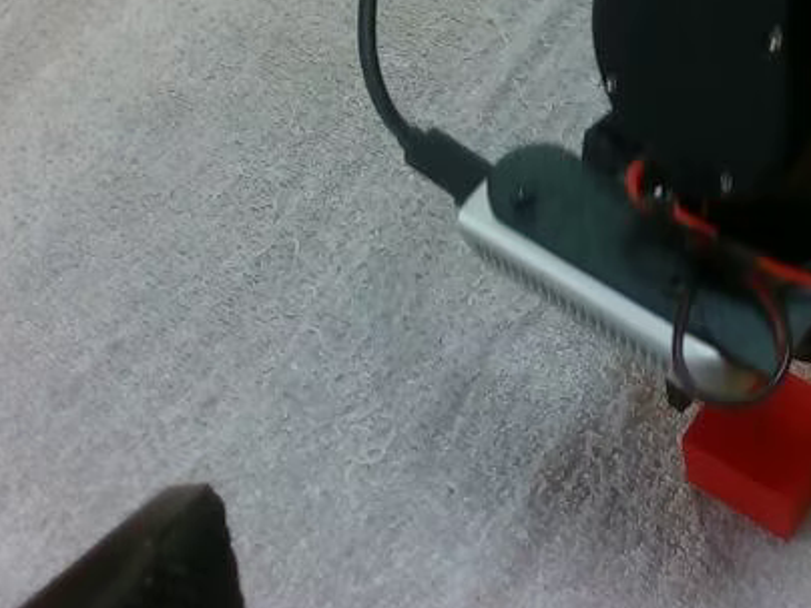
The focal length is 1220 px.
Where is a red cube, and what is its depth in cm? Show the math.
Pixel: (765, 456)
Endpoints: (728, 504), (802, 379)
Span in pixels = √((802 − 728)² + (504 − 379)²) = 145 px
True span ≈ 4.9 cm
Distance = focal length × true span / span in pixels = 1220 × 4.9 / 145 = 41.2 cm
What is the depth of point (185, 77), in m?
0.551
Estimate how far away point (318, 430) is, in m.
0.447
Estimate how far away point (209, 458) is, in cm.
44.7
